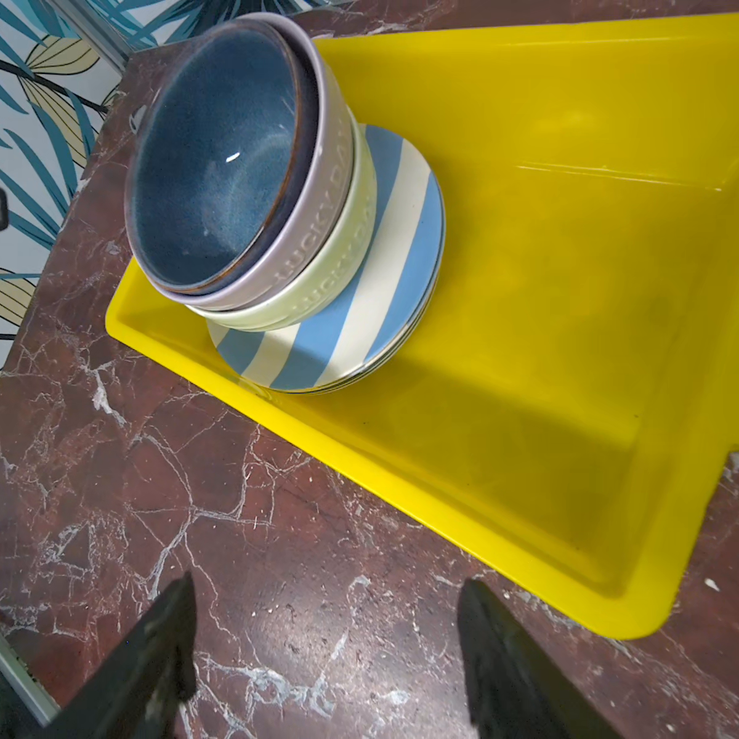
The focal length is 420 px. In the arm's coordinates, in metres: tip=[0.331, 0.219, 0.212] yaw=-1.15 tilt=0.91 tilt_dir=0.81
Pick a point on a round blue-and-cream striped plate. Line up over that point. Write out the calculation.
Round blue-and-cream striped plate: pixel (314, 355)
Where the gripper would land: (455, 550)
Error right in the image ≈ -0.075 m
Error up in the image ≈ 0.120 m
Image right, in the arm's axes = (cos(yaw), sin(yaw)) = (cos(-1.15), sin(-1.15)) = (0.408, -0.913)
Image up, in the arm's axes = (-sin(yaw), cos(yaw)) = (0.913, 0.408)
Move = error right × image right + error up × image up = -0.075 × (0.408, -0.913) + 0.120 × (0.913, 0.408) = (0.079, 0.117) m
Target = tip + move = (0.331, 0.219) + (0.079, 0.117) = (0.410, 0.336) m
Length of the move = √(0.079² + 0.117²) = 0.141 m
Already lined up (within 0.02 m)? 0.141 ≥ 0.02, so no
